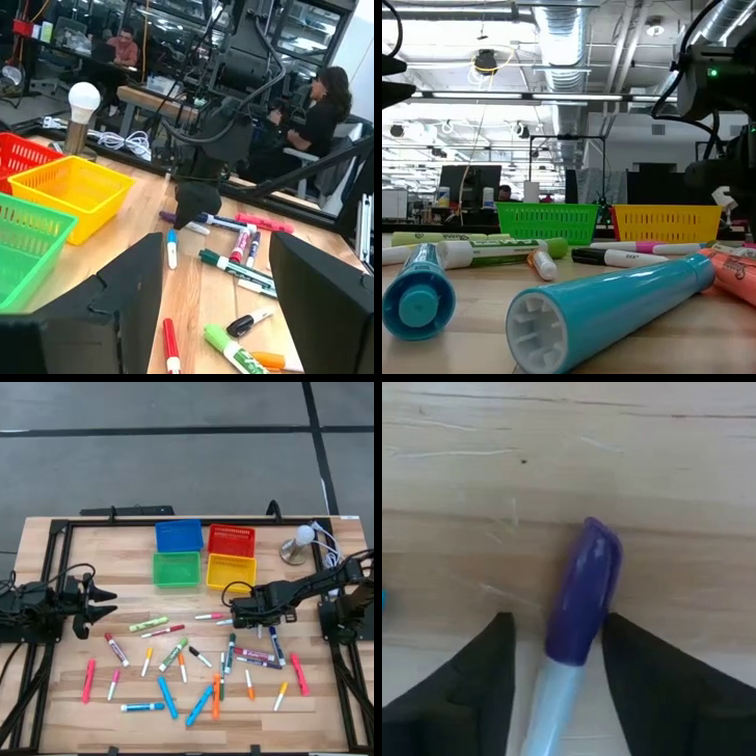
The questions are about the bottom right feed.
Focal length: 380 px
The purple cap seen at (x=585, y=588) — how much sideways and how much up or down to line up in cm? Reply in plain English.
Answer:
0.6 cm right and 1.5 cm up, then it's aligned.
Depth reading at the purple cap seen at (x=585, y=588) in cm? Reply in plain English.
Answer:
Close to 9.8 cm.
